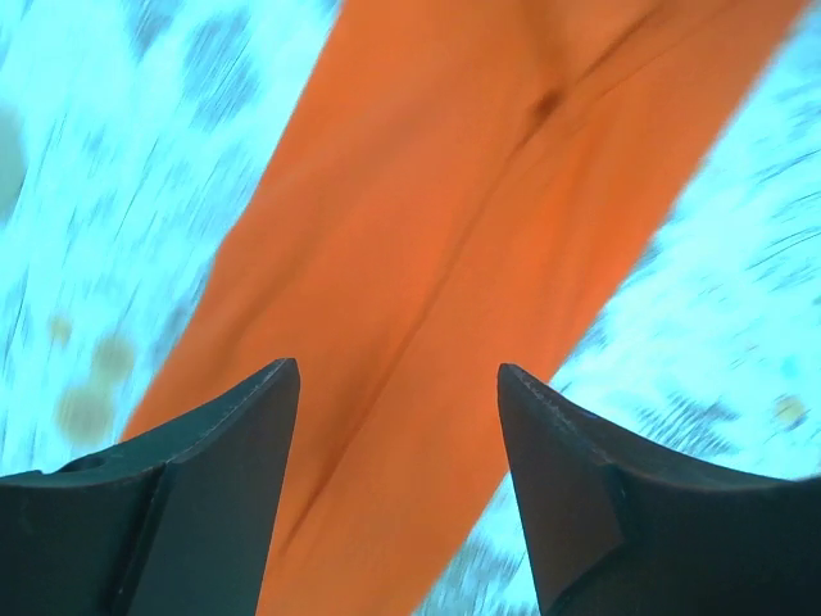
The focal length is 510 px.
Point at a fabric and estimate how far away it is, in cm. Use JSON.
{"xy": [471, 179], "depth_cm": 27.0}
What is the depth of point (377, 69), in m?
0.270
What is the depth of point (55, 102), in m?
0.293
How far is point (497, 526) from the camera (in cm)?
28.2
